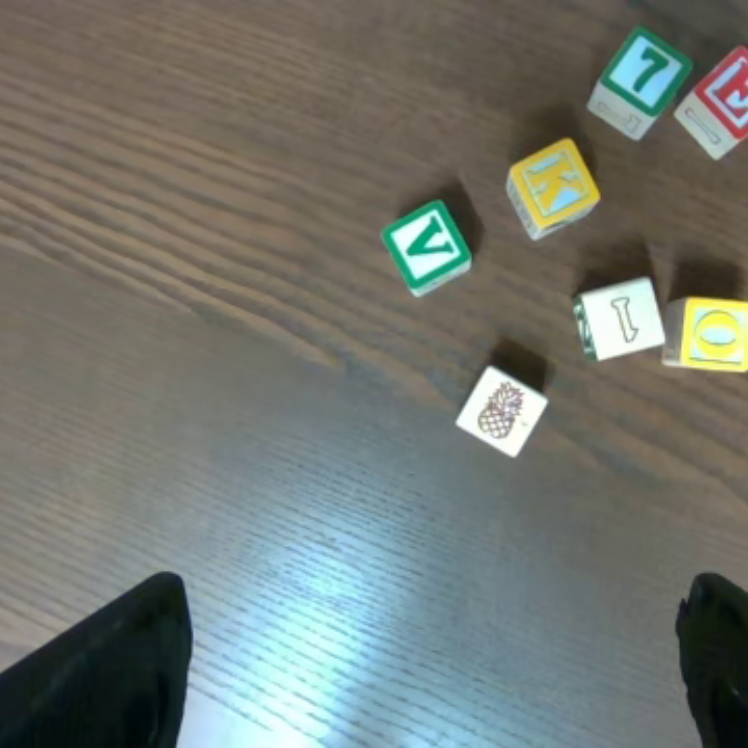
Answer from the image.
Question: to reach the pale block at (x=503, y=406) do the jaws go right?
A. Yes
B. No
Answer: A.

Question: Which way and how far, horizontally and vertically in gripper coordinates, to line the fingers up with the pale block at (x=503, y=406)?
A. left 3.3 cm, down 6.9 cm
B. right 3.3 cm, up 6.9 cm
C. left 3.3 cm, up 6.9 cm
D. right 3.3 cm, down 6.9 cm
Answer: D.

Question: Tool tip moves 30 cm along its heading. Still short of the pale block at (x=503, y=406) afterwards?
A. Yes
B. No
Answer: B.

